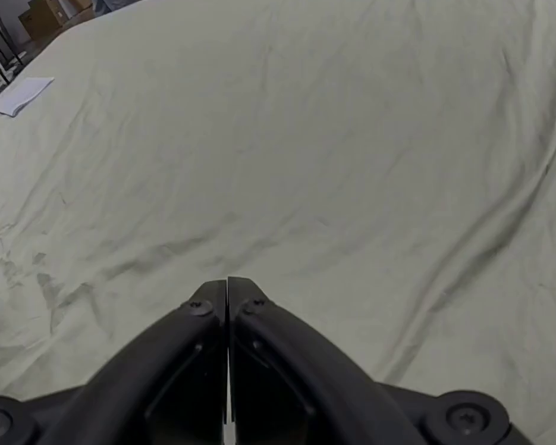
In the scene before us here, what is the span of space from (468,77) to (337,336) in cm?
30.7

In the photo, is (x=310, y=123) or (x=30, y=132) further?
(x=30, y=132)

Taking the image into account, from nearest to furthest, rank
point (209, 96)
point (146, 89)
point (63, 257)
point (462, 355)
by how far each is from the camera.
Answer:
1. point (462, 355)
2. point (63, 257)
3. point (209, 96)
4. point (146, 89)

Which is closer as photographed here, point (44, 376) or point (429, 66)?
point (44, 376)

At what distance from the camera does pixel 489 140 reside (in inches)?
11.08

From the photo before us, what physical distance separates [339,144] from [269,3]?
427 mm

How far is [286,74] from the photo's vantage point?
0.42 meters

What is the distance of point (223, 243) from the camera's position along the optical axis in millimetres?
306

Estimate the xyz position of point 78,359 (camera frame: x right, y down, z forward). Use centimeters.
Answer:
(-17.5, 13.9, 26.8)

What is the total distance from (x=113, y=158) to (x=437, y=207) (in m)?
0.39

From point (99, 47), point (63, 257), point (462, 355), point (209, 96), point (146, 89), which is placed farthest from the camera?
point (99, 47)

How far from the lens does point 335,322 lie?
9.68 inches

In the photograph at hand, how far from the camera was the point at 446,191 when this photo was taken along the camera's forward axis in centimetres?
27.2

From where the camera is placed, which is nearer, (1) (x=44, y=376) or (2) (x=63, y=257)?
(1) (x=44, y=376)

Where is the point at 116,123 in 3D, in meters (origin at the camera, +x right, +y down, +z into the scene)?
(-0.249, -0.146, 0.465)

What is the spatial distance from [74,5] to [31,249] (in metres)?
5.67

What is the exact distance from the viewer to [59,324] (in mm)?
291

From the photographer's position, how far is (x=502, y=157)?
268mm

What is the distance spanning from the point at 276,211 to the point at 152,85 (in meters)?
0.35

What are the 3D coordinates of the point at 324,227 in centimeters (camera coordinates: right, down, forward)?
(3.9, 0.5, 29.0)

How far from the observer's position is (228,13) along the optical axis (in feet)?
1.96

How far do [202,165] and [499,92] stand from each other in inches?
13.51

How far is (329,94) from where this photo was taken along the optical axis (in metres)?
0.37
